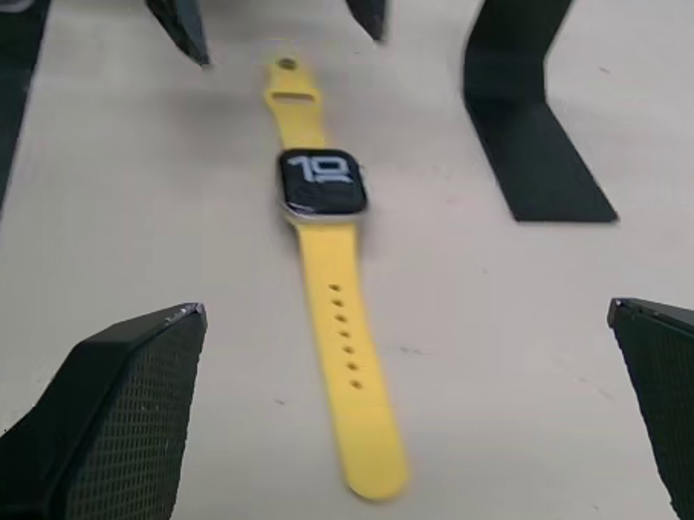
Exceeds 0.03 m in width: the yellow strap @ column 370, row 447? No
